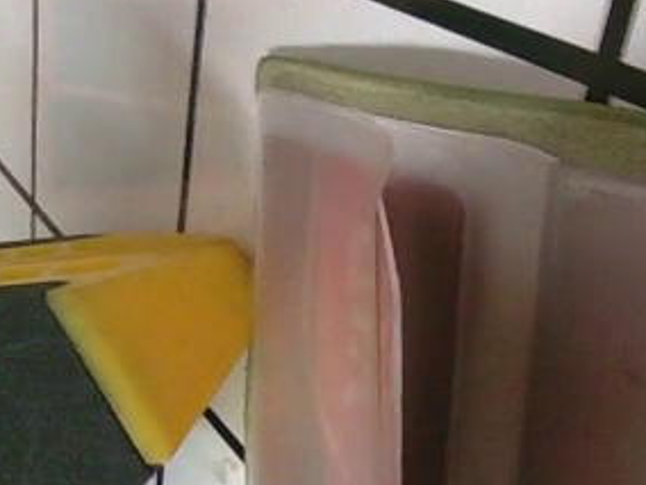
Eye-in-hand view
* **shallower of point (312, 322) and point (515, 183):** point (515, 183)
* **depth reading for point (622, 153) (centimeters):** 9.8
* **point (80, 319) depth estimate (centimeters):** 14.3
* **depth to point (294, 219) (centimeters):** 15.6
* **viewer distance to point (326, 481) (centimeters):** 15.5
